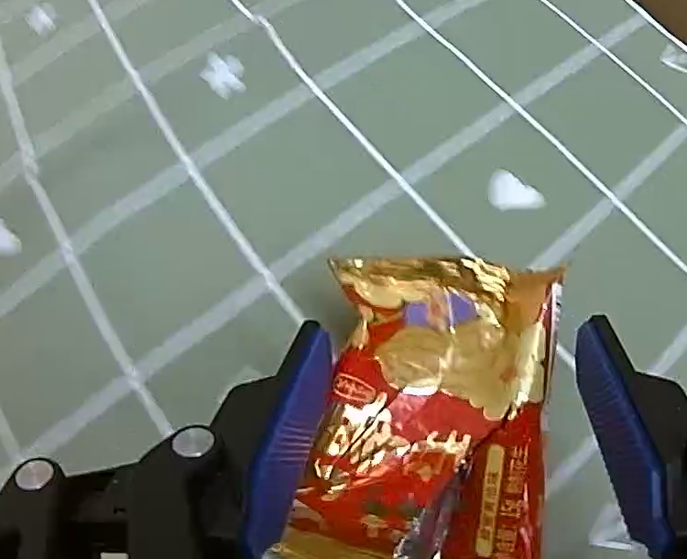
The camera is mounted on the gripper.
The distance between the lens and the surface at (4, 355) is 16 centimetres.
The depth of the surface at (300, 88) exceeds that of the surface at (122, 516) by 11 centimetres.
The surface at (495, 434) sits 12 centimetres from the camera.
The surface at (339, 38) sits 19 centimetres from the camera.
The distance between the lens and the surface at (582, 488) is 14 centimetres.
